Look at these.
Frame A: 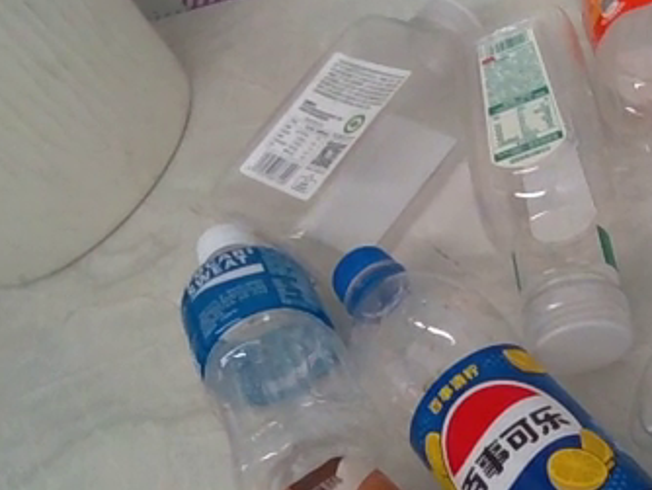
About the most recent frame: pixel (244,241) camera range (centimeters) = 38.8
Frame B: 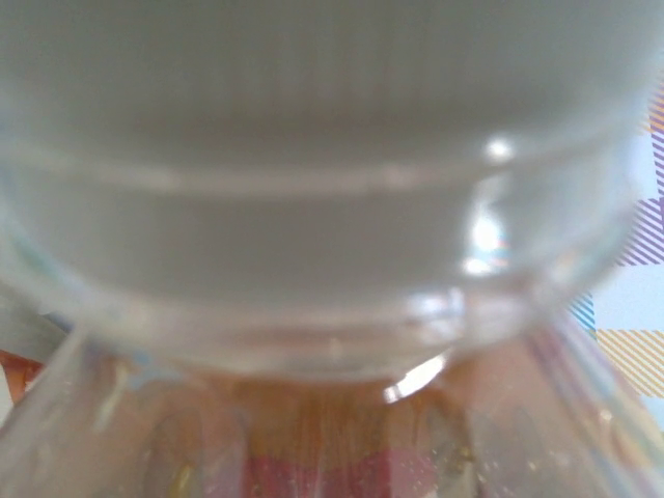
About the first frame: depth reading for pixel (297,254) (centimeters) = 37.2
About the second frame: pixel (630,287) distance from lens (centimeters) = 55.1
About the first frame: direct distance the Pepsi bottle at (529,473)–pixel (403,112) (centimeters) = 20.9
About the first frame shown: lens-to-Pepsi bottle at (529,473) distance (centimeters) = 22.7
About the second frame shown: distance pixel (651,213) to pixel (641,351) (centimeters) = 18.6
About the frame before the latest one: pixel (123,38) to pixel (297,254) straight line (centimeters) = 23.5
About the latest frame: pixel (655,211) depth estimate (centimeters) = 53.6
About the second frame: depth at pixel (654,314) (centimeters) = 53.5
